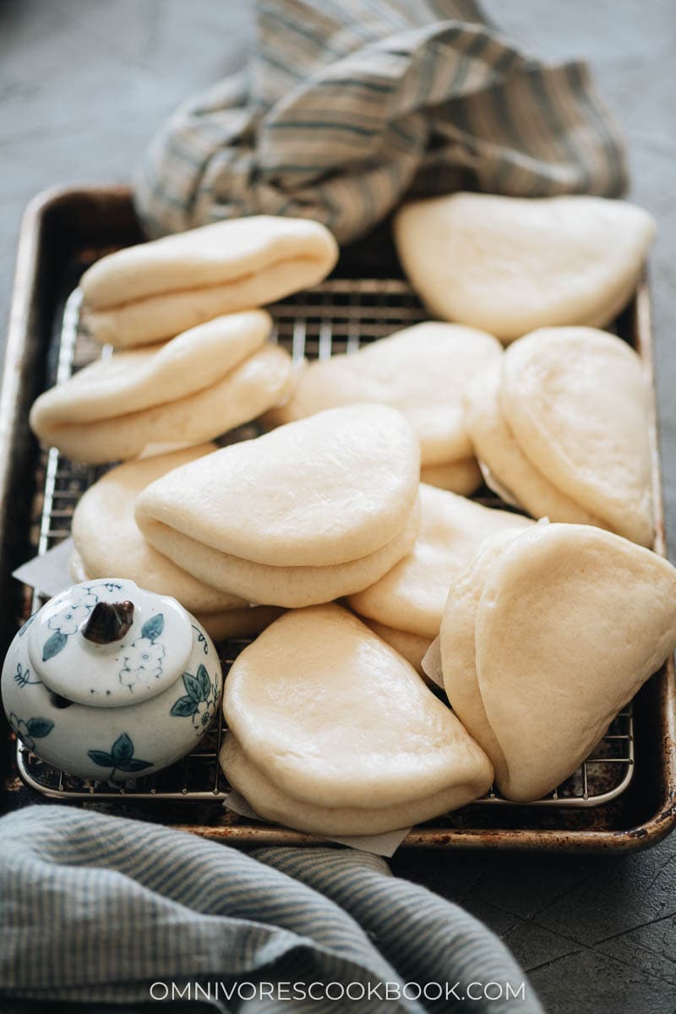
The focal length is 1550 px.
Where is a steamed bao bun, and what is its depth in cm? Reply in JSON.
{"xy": [293, 508], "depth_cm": 56.9}
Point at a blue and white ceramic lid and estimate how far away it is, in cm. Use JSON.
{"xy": [110, 643], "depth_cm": 52.5}
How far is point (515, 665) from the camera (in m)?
0.551
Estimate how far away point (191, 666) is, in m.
0.542
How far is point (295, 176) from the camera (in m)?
0.723
